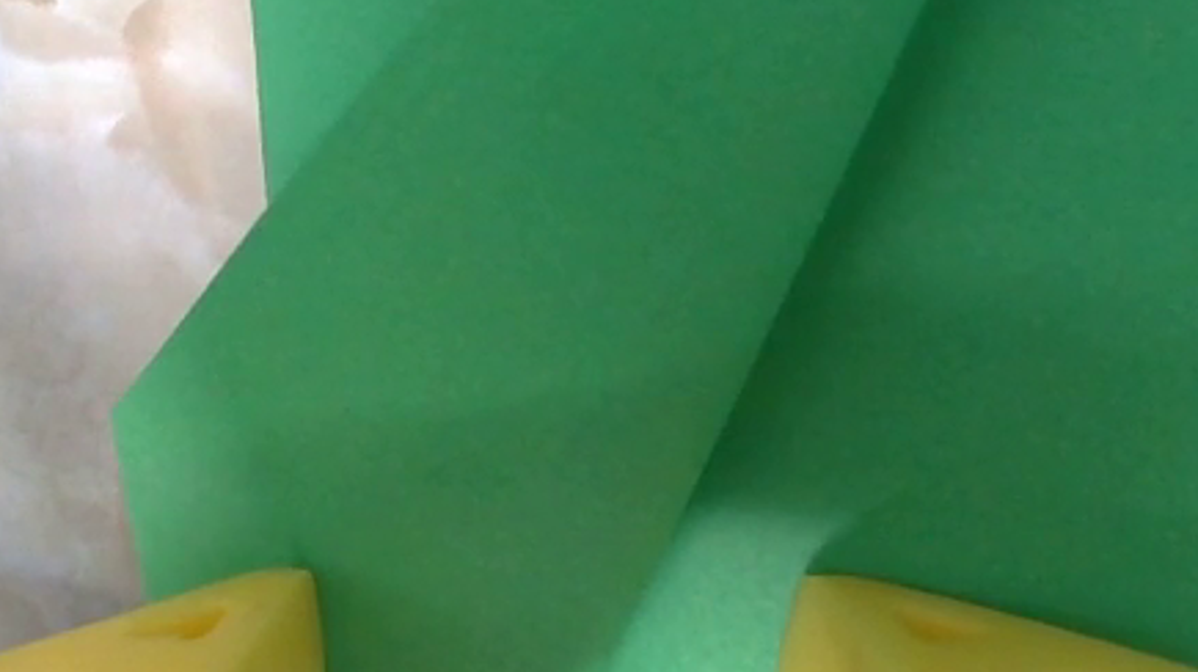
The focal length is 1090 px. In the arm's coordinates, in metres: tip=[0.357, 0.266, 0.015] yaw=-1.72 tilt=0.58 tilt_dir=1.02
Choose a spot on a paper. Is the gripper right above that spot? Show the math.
Paper: pixel (1001, 89)
Spot straight below the gripper: (594, 592)
Offset right in the image ~ 0.029 m
Offset up in the image ~ 0.047 m
Image right, in the arm's axes = (cos(yaw), sin(yaw)) = (cos(-1.72), sin(-1.72)) = (-0.149, -0.989)
Image up, in the arm's axes = (-sin(yaw), cos(yaw)) = (0.989, -0.149)
Move = offset right * image right + offset up * image up = 0.029 * (-0.149, -0.989) + 0.047 * (0.989, -0.149) = (0.042, -0.036) m
Goal = tip + move = (0.357, 0.266) + (0.042, -0.036) = (0.399, 0.230) m
Length of the move = sqrt(0.042**2 + (-0.036)**2) = 0.055 m
Lined up (within 0.02 m)? 0.055 >= 0.02, so no
